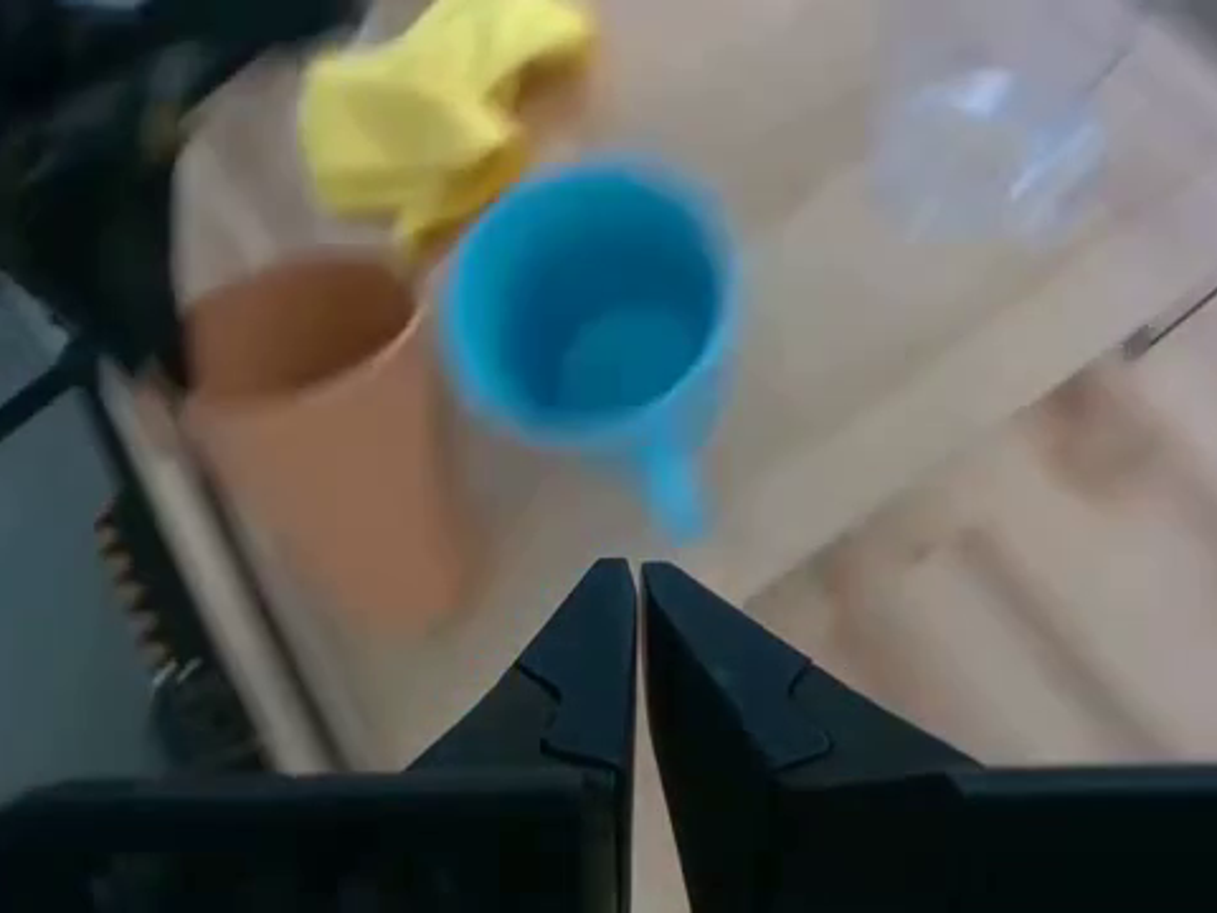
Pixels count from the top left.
the depth at the orange-brown cup, in centimetres? Tell me briefly.
It's 21.5 cm away.

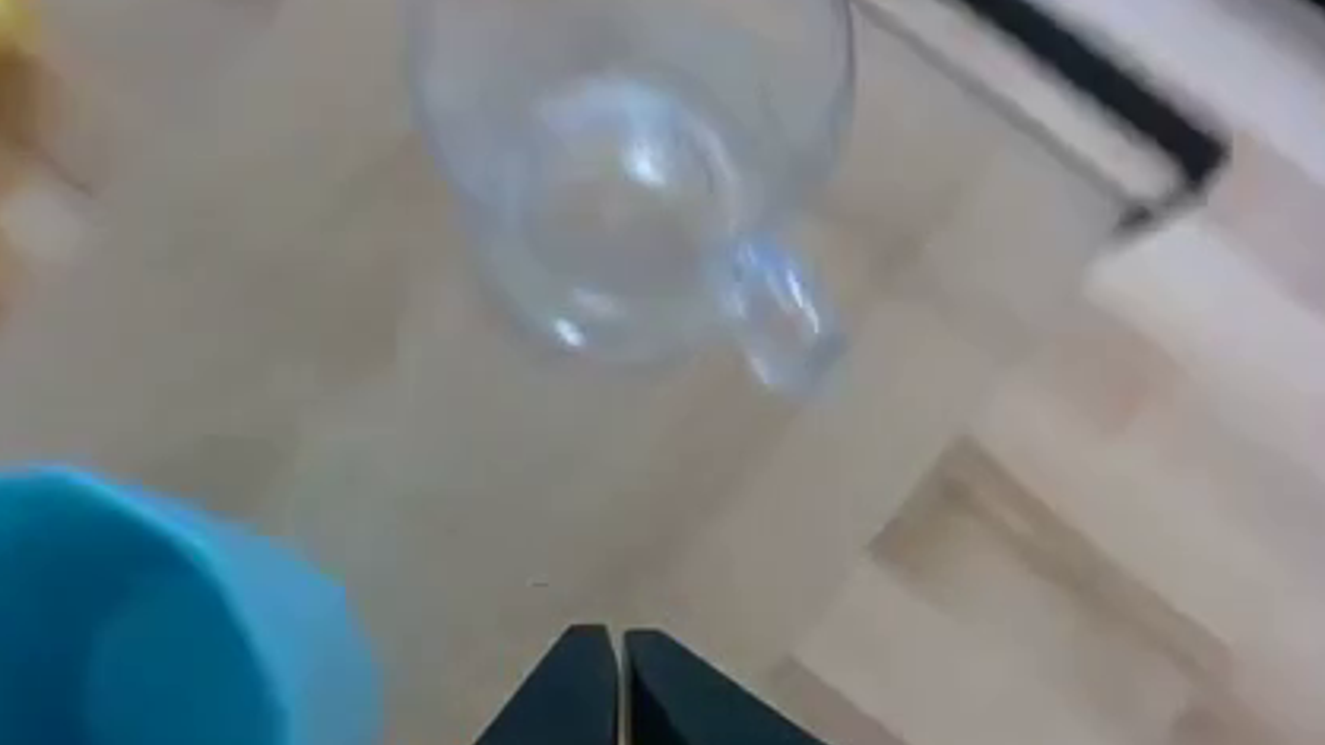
the depth at the handle at [784, 318], in centimetres? Tell me briefly.
It's 24.4 cm away.

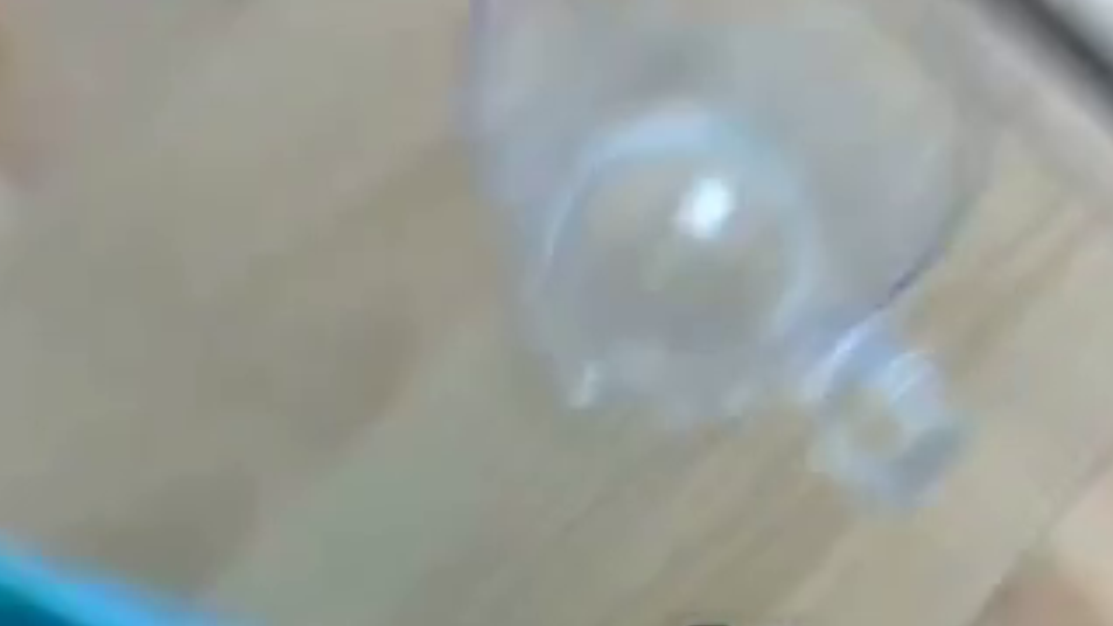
the depth at the handle, in centimetres? Tell me briefly.
It's 23.7 cm away.

